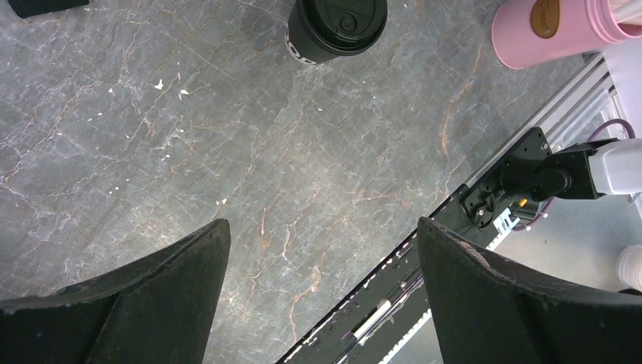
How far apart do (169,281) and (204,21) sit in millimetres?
349

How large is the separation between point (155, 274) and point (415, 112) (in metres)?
0.437

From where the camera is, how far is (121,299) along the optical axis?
6.9 cm

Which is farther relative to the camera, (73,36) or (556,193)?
(556,193)

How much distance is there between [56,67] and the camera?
0.316 meters

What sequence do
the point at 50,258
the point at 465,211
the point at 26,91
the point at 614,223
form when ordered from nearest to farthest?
the point at 26,91 < the point at 50,258 < the point at 465,211 < the point at 614,223

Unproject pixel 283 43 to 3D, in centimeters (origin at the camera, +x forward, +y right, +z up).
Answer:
(39.2, -5.1, 16.7)

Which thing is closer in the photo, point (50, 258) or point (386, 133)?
point (50, 258)

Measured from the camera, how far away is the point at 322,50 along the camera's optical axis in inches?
12.08

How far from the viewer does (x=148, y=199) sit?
1.170 ft

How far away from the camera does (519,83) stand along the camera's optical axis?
53.4 cm

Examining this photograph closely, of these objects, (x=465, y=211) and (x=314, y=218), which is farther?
(x=465, y=211)

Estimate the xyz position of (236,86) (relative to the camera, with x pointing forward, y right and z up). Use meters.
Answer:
(0.378, -0.104, 0.112)

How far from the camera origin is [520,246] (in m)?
0.569

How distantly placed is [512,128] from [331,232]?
0.354 meters

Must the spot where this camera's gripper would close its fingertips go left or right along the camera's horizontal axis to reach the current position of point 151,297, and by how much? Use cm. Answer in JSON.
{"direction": "left", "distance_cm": 4.2}

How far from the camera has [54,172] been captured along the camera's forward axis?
324mm

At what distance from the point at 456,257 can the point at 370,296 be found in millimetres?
395

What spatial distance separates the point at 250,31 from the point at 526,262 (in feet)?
1.905

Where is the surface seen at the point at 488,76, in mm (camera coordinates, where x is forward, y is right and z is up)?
(509, 254, 167)

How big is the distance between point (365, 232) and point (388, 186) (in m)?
0.072

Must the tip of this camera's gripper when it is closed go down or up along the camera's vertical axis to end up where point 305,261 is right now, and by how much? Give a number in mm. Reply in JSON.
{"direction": "down", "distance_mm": 84}

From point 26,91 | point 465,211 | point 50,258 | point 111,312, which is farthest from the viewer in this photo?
point 465,211

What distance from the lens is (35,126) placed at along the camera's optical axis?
315 mm

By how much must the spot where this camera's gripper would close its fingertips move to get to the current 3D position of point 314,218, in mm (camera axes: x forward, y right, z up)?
(280, -13, -27)

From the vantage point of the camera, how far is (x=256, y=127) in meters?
0.390

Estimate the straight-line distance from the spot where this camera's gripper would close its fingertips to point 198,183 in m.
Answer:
0.267
